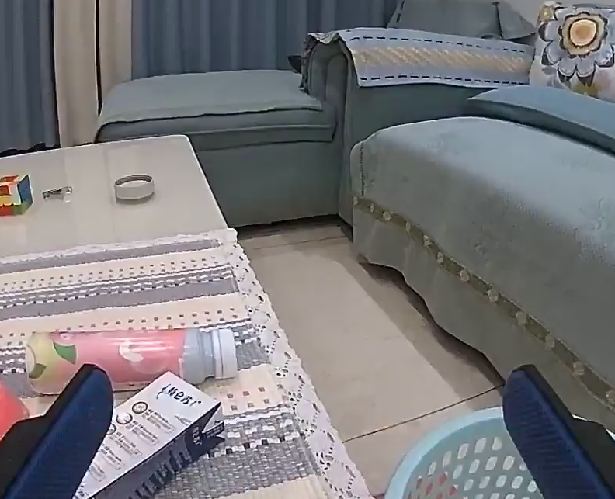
[request] Report the depth value at pixel (610, 255). Use mm.
[reply] 599
[request] Going by depth from the camera, is pixel (518, 469) the nearer one relative to pixel (330, 343)?
[reply] Yes.
[request] Say whether pixel (161, 317) sits closer to the lens than pixel (189, 51) does.
[reply] Yes.
[request] what's the real distance pixel (396, 74) to pixel (161, 317)
Use mm.
[reply] 1010
[request] depth of pixel (206, 470)
Use mm.
[reply] 292
[request] Find the depth of pixel (396, 74). Use mm.
[reply] 1219
[request] What is the Euclidean distance between pixel (518, 469) and pixel (330, 343) in mm?
[reply] 652
